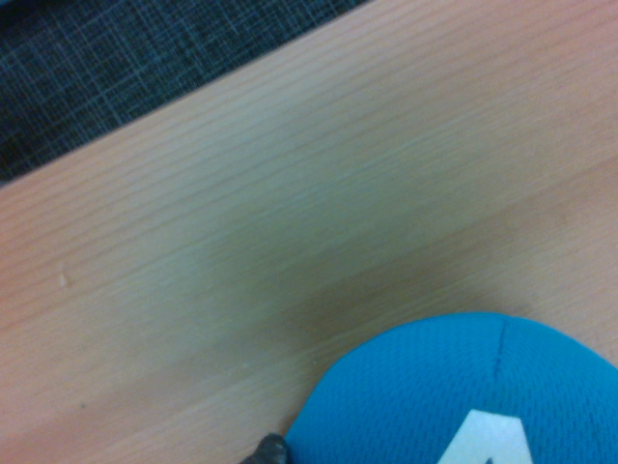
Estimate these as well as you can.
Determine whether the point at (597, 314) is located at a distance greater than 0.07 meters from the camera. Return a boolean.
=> True
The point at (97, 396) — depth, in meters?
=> 0.141
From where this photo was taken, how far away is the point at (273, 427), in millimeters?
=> 141
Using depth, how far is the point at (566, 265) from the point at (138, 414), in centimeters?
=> 10.7
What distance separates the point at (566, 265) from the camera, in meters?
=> 0.136
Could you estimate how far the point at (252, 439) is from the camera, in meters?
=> 0.141
